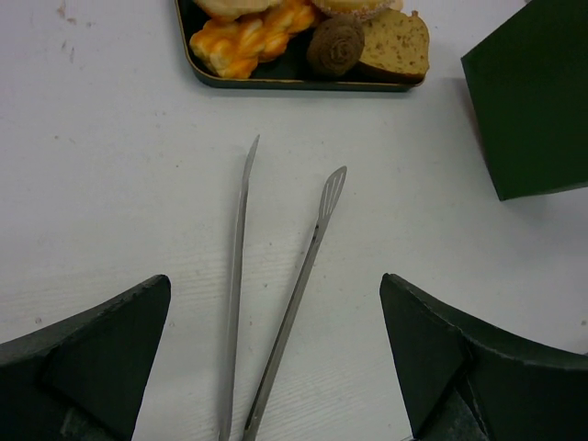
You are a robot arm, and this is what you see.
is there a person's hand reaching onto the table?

no, there's no hand in view.

From this vantage point, how far off is pixel (x=541, y=235) in cm? Reply in plain English.

The scene depth at pixel (x=541, y=235) is 48.5 cm.

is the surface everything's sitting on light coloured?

yep, it's pale

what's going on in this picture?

two dark gripper fingers are over a pale table with two thin grey tools lying on it, a dark tray of bread-like items at the top and a dark green boxy object on the right.

From this vantage point, how far off is the tray @ (x=294, y=81) in cm? Reply in plain English.

The scene depth at the tray @ (x=294, y=81) is 39.4 cm.

what is distance of pixel (x=109, y=279) to the camera
(Unit: cm) Reply in plain English.

From the lens, pixel (x=109, y=279) is about 28.1 cm away.

